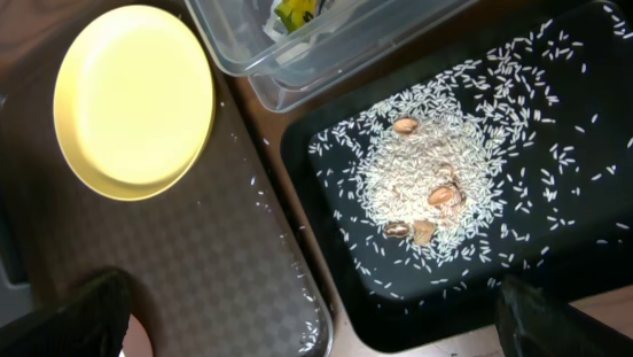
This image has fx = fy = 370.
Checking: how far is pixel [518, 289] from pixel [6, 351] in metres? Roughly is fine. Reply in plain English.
Roughly 0.10 meters in a straight line.

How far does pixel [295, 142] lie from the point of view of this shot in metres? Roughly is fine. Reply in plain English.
That's 0.32 meters.

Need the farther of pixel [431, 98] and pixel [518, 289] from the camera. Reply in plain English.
I'd go with pixel [431, 98].

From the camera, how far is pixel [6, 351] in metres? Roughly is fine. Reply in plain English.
It's 0.06 meters away.

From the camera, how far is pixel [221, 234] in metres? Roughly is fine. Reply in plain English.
Looks like 0.34 meters.

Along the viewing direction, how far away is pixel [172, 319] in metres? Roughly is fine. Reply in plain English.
Approximately 0.36 meters.

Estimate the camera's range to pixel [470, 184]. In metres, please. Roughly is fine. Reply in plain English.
Approximately 0.28 meters.

